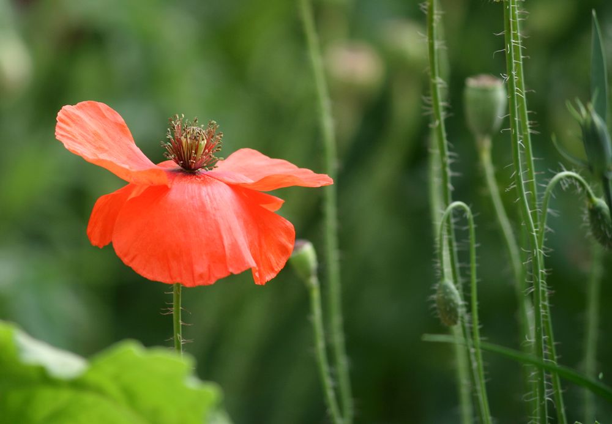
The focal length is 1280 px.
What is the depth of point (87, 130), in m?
0.306
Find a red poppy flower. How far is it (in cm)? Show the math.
Location: (185, 199)
Edges: (55, 133), (292, 246)
Apparent size = sqrt((292 - 55)**2 + (246 - 133)**2) = 263 px
True size ~ 6.2 cm
Depth = focal length * true size / apparent size = 1280 * 6.2 / 263 = 30.2 cm
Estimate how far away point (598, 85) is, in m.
0.295
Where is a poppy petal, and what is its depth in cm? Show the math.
Location: (201, 233)
Edges: (114, 229), (294, 238)
Apparent size = sqrt((294 - 114)**2 + (238 - 229)**2) = 180 px
True size ~ 4.1 cm
Depth = focal length * true size / apparent size = 1280 * 4.1 / 180 = 29.2 cm
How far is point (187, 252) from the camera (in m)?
0.287
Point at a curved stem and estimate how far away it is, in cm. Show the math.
Location: (550, 194)
Edges: (538, 245), (577, 174)
Apparent size = sqrt((577 - 538)**2 + (245 - 174)**2) = 81 px
True size ~ 1.9 cm
Depth = focal length * true size / apparent size = 1280 * 1.9 / 81 = 30.0 cm
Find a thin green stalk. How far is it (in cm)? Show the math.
Location: (511, 249)
Edges: (485, 136), (529, 389)
Apparent size = sqrt((529 - 485)**2 + (389 - 136)**2) = 257 px
True size ~ 7.1 cm
Depth = focal length * true size / apparent size = 1280 * 7.1 / 257 = 35.4 cm
